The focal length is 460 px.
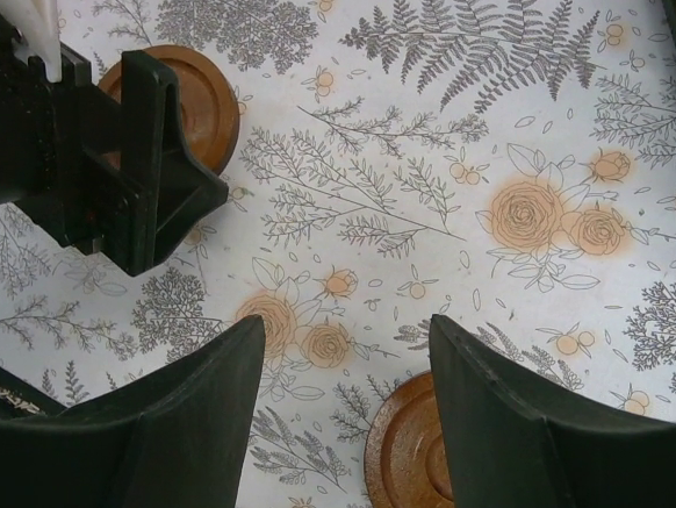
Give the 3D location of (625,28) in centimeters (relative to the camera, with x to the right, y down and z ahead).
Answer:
(17.1, -13.4, 26.8)

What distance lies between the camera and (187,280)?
30.0 centimetres

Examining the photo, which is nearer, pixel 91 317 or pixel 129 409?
pixel 129 409

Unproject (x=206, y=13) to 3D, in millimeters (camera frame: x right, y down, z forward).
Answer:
(-92, -168, 325)

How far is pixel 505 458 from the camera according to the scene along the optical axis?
0.247 ft

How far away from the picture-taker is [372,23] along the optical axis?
0.984 ft

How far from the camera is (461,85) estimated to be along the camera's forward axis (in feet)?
0.93

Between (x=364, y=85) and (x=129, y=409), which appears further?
(x=364, y=85)

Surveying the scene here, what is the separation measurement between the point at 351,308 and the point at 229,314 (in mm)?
79

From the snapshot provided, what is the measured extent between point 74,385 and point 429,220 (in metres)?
0.26

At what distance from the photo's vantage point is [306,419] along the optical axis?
27.3cm

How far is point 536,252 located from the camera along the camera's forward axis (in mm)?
261

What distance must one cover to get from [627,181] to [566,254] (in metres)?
0.05

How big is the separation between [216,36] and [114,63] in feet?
0.26

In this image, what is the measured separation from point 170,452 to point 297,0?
1.031ft

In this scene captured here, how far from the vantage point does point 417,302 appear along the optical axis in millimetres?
270

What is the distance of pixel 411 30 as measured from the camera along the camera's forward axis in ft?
0.96

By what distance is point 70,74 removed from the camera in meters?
0.17

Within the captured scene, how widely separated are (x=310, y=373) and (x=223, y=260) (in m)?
0.09

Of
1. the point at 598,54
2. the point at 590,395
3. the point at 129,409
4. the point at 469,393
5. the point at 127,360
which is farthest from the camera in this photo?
the point at 127,360

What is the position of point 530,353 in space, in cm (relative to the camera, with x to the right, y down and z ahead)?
(10.9, 5.7, 25.4)

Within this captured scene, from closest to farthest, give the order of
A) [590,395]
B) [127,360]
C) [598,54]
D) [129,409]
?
[129,409] → [590,395] → [598,54] → [127,360]
